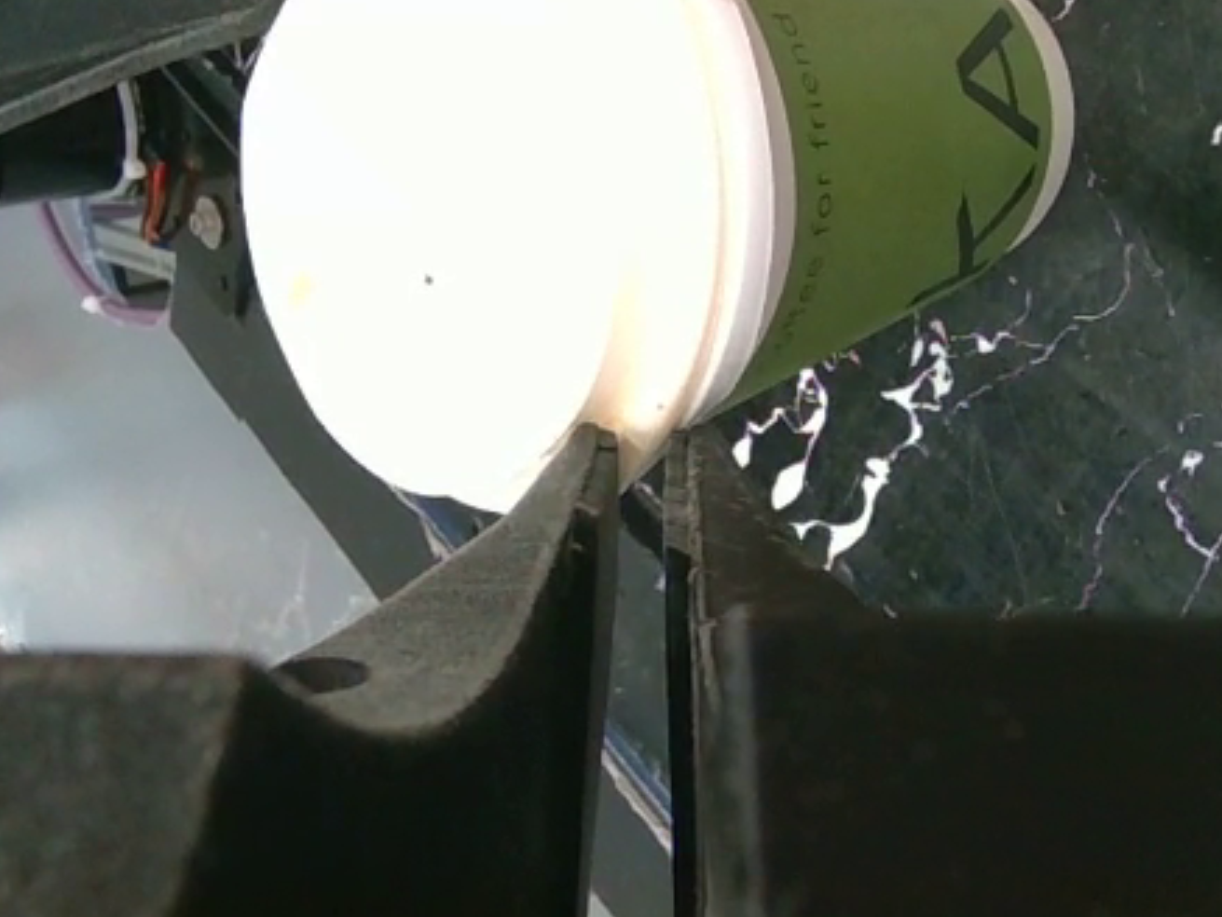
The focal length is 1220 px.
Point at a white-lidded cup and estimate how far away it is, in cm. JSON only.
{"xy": [655, 127], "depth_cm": 13.1}
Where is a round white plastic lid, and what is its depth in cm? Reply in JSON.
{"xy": [482, 169], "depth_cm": 14.4}
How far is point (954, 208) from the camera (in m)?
0.183
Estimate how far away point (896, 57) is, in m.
0.168
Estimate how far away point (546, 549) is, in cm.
10.1
